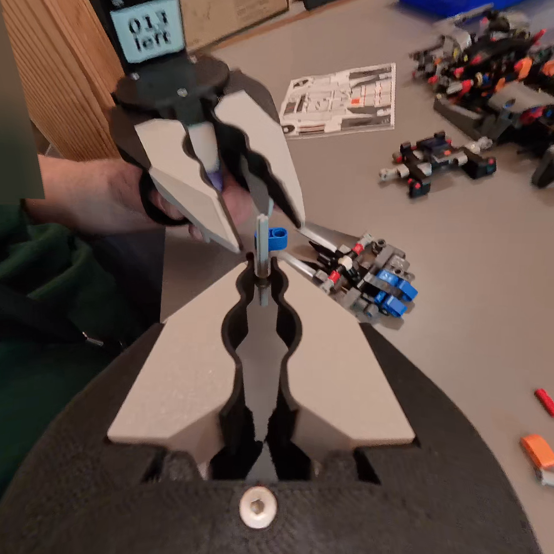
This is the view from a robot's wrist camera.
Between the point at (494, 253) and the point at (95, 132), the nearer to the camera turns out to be the point at (494, 253).
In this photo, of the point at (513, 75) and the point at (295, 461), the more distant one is the point at (513, 75).
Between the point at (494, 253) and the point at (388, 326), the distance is 4.0 in.
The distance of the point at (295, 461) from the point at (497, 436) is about 4.5 in.
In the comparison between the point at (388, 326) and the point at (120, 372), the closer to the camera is the point at (120, 372).
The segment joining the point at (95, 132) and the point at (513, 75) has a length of 27.7 in.
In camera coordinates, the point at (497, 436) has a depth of 6.9 in.
